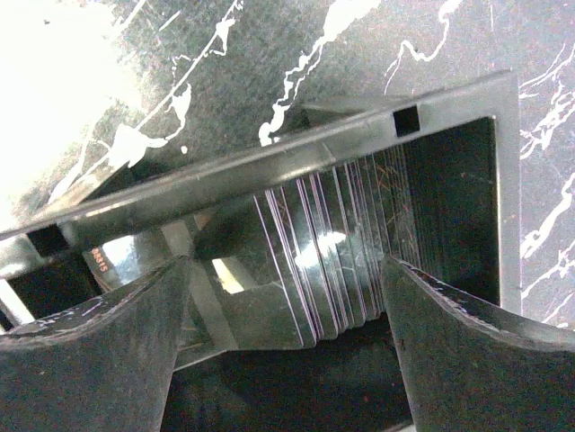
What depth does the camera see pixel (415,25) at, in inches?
6.3
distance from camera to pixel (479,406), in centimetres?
7.5
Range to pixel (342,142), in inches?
3.4
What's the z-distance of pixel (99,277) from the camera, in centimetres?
15.8
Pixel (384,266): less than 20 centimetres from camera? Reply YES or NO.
YES
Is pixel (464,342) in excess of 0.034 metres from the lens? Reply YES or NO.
YES
